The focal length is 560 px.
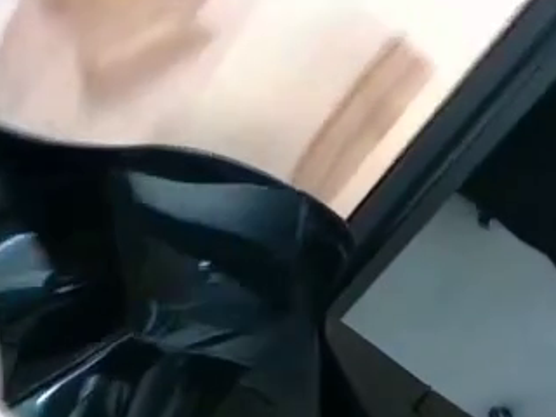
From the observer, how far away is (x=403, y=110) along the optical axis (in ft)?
0.536

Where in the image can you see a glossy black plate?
[146,301]

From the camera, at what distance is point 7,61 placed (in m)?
0.144

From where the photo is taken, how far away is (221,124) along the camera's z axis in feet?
0.521

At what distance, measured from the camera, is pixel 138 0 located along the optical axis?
0.468 feet

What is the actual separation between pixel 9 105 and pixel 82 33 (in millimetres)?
28

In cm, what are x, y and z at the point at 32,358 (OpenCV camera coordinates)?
(-6.7, 4.1, 15.1)

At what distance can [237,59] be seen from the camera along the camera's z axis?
0.152 meters

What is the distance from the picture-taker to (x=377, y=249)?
0.604 ft

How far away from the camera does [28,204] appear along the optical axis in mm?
146

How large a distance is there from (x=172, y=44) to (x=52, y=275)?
0.068 m

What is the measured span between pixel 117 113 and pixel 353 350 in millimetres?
99

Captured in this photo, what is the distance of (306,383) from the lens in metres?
0.075

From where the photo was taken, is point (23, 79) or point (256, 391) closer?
point (256, 391)

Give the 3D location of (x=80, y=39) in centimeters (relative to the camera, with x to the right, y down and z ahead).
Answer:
(-5.0, -4.3, 14.4)

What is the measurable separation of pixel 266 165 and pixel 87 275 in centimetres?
5.8

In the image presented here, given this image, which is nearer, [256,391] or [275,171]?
[256,391]
